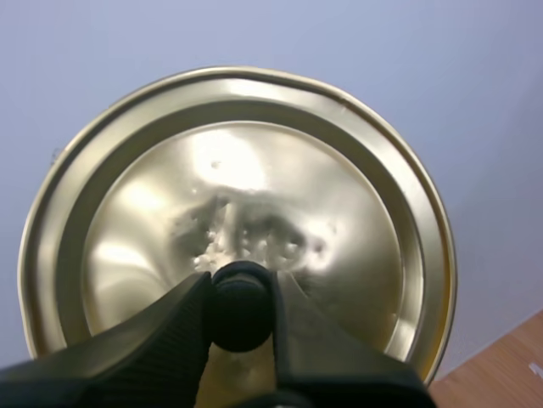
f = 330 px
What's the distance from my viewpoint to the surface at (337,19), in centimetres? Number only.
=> 34.4
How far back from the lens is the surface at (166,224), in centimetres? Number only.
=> 17.0
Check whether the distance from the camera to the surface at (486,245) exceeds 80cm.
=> No.
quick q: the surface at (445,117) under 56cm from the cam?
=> Yes.
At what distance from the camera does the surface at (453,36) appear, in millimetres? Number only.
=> 364
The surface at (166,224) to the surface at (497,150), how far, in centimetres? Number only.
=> 43.3
